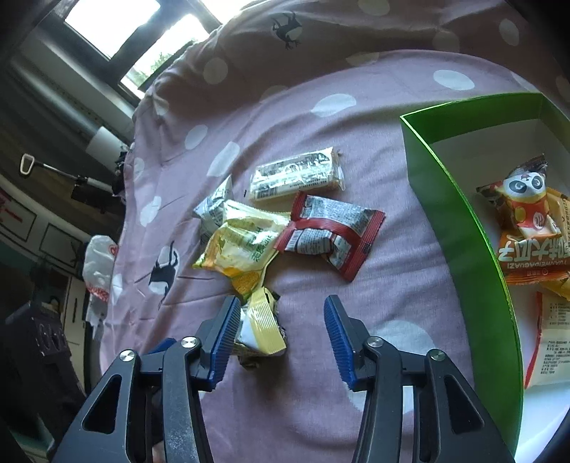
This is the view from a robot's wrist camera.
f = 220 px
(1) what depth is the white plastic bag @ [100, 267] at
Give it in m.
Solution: 0.60 m.
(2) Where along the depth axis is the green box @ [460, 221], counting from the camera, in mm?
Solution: 89 mm.
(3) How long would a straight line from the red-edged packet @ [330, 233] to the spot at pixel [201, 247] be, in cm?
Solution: 15 cm.
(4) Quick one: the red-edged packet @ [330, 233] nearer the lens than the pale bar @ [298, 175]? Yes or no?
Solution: Yes.
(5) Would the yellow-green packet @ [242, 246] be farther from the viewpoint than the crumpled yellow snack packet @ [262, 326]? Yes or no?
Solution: Yes.
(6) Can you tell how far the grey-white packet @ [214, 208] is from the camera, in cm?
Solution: 22 cm.
